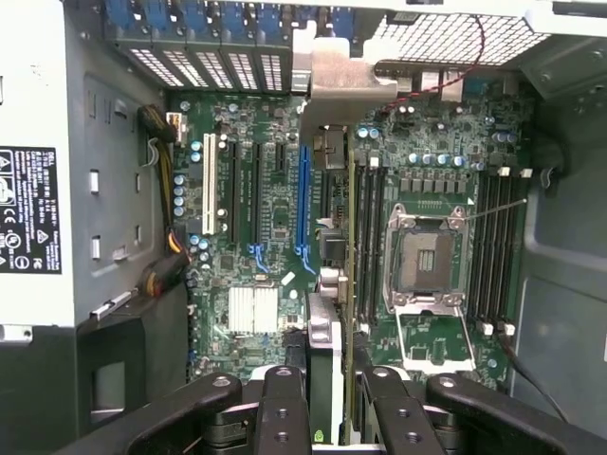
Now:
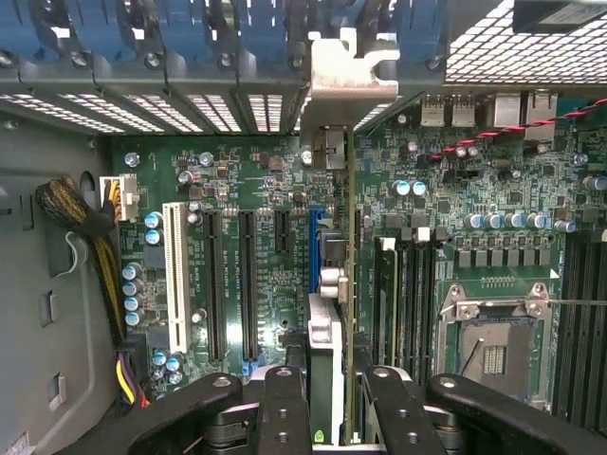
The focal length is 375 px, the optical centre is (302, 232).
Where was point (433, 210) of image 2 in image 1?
[385, 151]
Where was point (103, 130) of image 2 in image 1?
[170, 83]
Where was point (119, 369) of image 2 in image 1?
[171, 237]
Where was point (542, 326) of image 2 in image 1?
[461, 238]
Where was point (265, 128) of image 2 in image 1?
[272, 87]
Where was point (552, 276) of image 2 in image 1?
[469, 203]
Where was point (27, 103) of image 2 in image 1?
[142, 56]
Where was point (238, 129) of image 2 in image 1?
[255, 87]
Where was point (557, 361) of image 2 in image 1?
[472, 265]
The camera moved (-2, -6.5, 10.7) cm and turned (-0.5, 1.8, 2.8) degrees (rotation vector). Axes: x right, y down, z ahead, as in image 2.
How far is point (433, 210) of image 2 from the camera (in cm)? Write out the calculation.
In image 1: (385, 151)
Lens distortion: small
Corrected for the turn = (385, 151) rotated by (0.5, -1.8, -2.8) degrees = (369, 144)
Parallax in y = 144 - 210 = -66 px
Pixels from centre = 144 - 232 = -88 px
Depth = (focal length · move down - pixels from centre · move ahead) / parallax = (375 · (-6.5) - (-88) · 10.7) / (-66) = (-2437.5 - (-941.6)) / (-66) = -1495.9 / (-66) = 22.7 cm
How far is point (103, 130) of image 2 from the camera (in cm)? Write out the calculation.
In image 1: (170, 83)
Lens distortion: small
Corrected for the turn = (170, 83) rotated by (0.5, -1.8, -2.8) degrees = (149, 84)
Parallax in x = 149 - 103 = 46 px
Pixels from centre = 149 - 302 = -153 px
Depth = (focal length · move right - pixels from centre · move ahead) / parallax = (375 · (-2) - (-153) · 10.7) / 46 = (-750 - (-1637.1)) / 46 = 887.1 / 46 = 19.3 cm
